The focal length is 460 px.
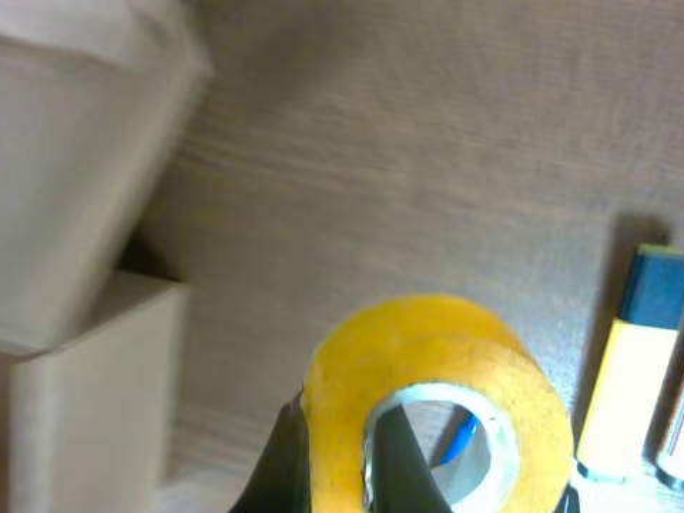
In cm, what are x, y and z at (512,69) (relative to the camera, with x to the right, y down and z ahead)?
(7.4, -8.2, 20.0)

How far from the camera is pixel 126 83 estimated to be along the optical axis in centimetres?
22.4

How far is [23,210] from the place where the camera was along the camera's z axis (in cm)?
24.5

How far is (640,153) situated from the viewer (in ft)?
0.66

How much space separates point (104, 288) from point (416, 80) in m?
0.17

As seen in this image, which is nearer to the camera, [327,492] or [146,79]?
[327,492]

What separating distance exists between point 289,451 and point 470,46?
189 mm

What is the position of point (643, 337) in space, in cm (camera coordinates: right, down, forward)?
(13.2, 3.5, 20.0)

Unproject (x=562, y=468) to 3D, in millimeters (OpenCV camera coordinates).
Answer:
(43, 41, 89)

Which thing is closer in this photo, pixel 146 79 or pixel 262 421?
pixel 146 79

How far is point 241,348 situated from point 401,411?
0.569 ft

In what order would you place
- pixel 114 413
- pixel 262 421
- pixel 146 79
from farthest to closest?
pixel 262 421 → pixel 146 79 → pixel 114 413

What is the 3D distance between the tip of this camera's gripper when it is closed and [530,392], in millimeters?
37

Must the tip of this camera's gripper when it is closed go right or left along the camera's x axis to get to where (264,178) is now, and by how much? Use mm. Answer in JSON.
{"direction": "left", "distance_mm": 38}

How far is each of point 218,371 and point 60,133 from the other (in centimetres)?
14.7

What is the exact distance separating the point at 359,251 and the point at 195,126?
0.10 m

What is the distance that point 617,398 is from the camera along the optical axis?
0.683 ft

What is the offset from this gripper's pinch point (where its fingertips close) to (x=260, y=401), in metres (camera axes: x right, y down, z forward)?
(-0.045, 0.044, 0.156)

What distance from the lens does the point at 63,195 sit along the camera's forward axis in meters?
0.24

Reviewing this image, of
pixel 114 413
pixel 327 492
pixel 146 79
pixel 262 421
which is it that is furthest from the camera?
pixel 262 421

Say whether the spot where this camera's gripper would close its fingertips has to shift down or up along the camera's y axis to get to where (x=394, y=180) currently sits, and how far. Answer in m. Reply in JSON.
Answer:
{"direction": "up", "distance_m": 0.070}

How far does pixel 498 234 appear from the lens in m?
0.22

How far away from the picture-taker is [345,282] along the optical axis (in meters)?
0.23

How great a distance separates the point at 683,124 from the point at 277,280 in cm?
19.6

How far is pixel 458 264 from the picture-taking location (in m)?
0.22

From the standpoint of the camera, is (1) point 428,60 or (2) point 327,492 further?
(1) point 428,60

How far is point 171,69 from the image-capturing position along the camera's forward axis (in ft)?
0.72
